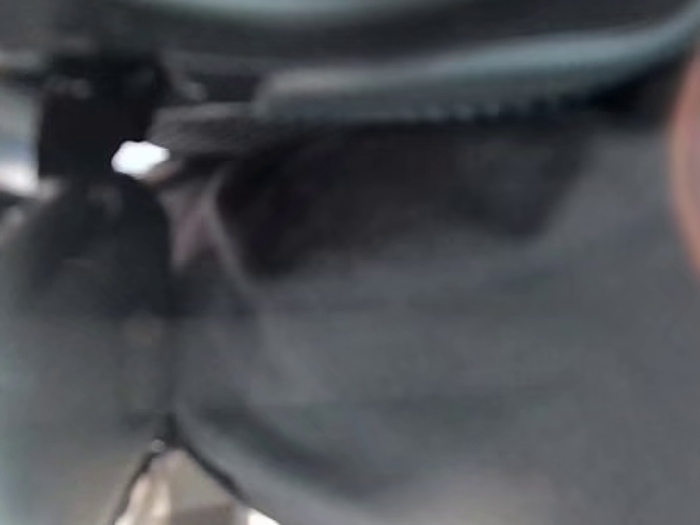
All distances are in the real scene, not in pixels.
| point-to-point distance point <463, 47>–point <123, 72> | 50 mm. |
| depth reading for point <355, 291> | 88 mm. |
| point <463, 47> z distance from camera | 72 mm. |
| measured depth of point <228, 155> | 94 mm. |
